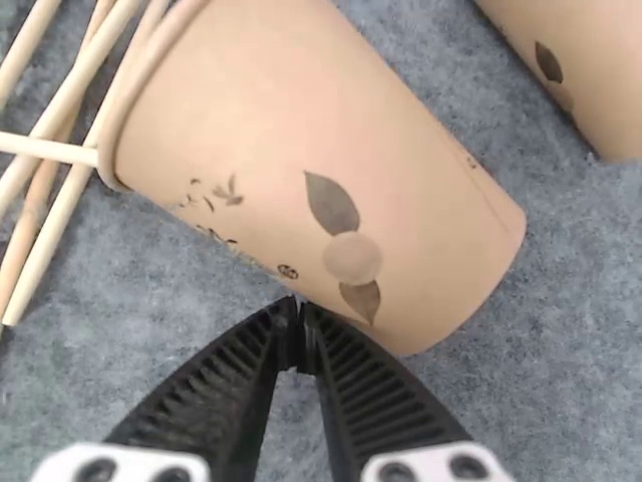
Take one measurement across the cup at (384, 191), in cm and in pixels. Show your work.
Actual span ≈ 9.4 cm
Opposite edges: (165, 55), (507, 268)
Span in the image = √((507 - 165)² + (268 - 55)²) = 403 px
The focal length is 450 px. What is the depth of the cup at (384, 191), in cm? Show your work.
Distance = focal length · actual span / span in the image = 450 · 9.4 / 403 = 10.5 cm
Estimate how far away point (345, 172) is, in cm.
10.4
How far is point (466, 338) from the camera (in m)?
0.154
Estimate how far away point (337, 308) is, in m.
0.121
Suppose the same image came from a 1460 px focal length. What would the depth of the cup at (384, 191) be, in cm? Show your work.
Distance = focal length · actual span / span in the image = 1460 · 9.4 / 403 = 34.1 cm
